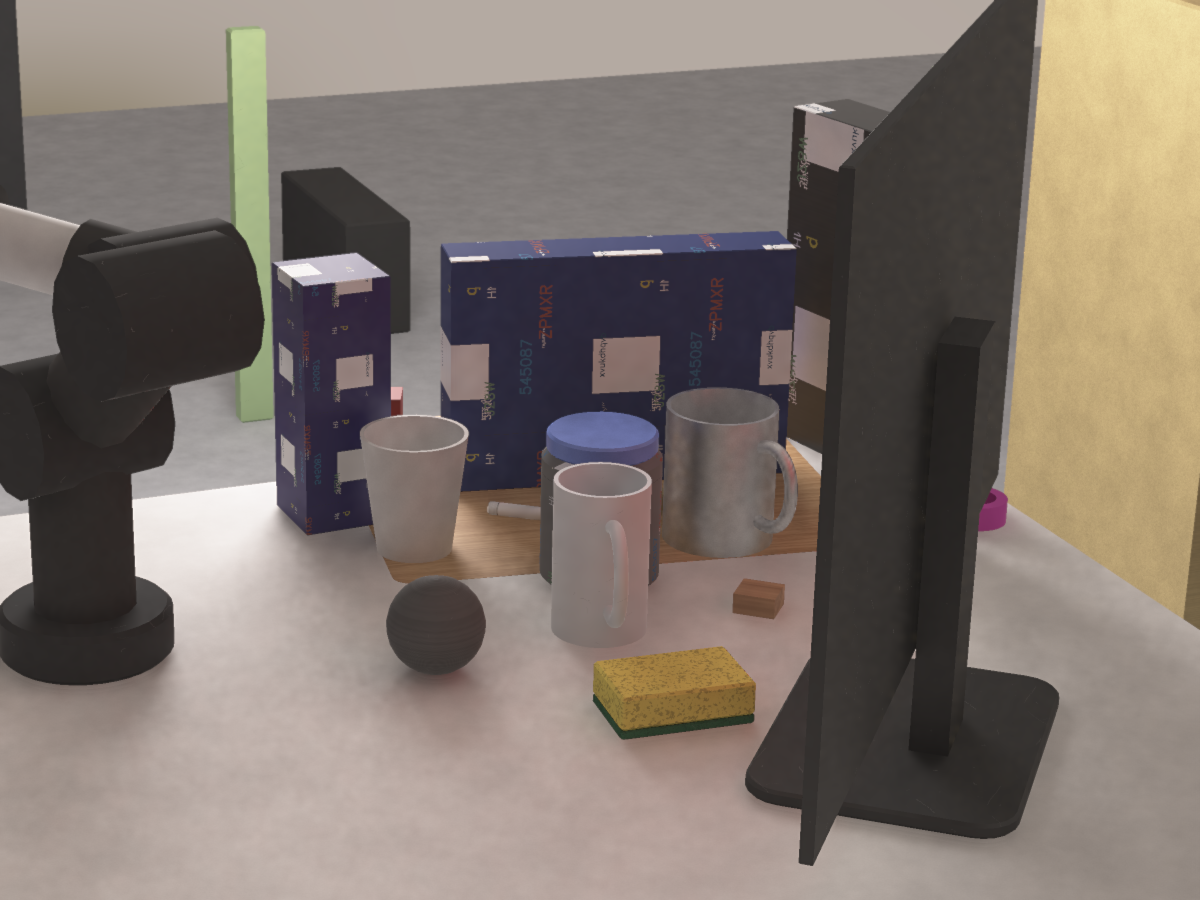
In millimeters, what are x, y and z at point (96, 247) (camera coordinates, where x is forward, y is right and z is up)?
(1836, -357, 144)

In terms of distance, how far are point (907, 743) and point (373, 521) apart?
18.91 inches

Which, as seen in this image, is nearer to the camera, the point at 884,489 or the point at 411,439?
the point at 884,489

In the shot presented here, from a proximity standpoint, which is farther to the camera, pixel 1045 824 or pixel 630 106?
pixel 630 106

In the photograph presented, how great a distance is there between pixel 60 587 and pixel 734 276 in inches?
24.03

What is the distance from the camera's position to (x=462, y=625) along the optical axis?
1705 millimetres

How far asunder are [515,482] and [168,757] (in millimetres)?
512

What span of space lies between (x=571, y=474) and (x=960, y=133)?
0.413 m

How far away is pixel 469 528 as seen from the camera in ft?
6.496

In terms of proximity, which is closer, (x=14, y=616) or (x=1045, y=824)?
(x=1045, y=824)

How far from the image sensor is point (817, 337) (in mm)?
2125

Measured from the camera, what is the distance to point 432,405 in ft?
14.422

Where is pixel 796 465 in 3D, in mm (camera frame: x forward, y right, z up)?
(2124, 161, -13)

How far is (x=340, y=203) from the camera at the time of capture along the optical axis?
4778 mm

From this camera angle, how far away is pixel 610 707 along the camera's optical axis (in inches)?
65.66

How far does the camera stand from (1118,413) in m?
3.224

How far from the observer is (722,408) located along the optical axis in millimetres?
1982

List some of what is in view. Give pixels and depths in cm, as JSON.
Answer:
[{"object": "mug", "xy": [600, 554], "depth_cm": 175.9}, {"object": "box", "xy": [604, 335], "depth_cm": 203.0}]
